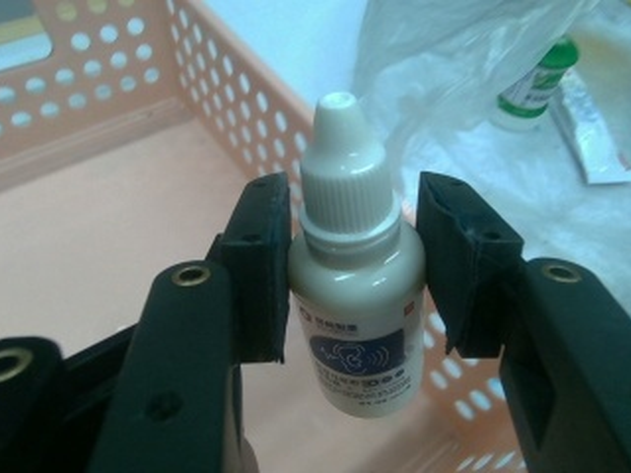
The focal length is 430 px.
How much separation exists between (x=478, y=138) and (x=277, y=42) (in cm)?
16.6

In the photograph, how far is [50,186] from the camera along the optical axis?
9.44 inches

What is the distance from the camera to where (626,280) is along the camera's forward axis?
9.05 inches

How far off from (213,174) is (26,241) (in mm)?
101

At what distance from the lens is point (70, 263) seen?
21.6 cm

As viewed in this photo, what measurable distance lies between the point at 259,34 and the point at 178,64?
0.316 ft

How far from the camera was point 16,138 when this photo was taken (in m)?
0.241

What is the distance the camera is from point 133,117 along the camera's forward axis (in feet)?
0.884

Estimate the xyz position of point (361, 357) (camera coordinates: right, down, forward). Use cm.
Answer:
(1.1, 2.9, 10.1)

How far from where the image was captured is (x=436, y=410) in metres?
0.187

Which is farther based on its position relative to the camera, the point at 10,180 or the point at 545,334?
the point at 10,180

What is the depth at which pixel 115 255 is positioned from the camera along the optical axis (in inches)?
8.70

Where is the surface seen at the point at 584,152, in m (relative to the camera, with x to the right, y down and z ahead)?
(0.177, -0.055, 0.273)

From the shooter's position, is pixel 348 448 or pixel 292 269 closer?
pixel 292 269

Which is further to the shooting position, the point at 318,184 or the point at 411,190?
the point at 411,190

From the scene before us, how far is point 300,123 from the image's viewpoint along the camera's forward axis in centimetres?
17.3

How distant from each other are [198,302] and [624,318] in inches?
2.62

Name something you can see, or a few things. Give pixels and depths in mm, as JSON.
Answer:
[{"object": "small white dropper bottle", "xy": [355, 296], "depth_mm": 93}]
